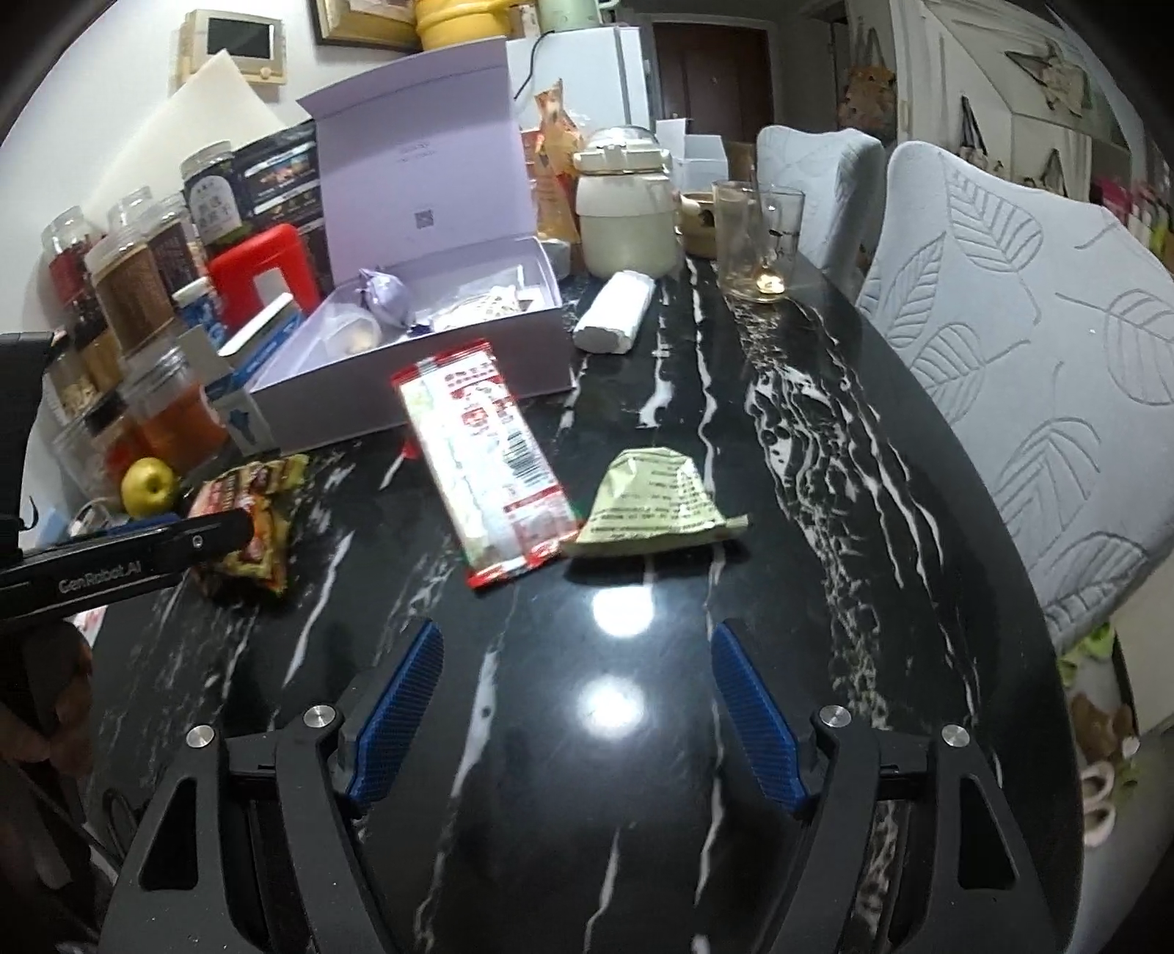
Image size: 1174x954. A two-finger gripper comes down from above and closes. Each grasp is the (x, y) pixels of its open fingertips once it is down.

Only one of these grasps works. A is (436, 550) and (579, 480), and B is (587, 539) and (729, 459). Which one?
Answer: A

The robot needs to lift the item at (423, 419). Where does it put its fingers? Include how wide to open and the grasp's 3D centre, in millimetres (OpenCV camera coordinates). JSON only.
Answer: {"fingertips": [[430, 525], [566, 464]], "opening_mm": 74, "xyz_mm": [-38, -3, 216]}

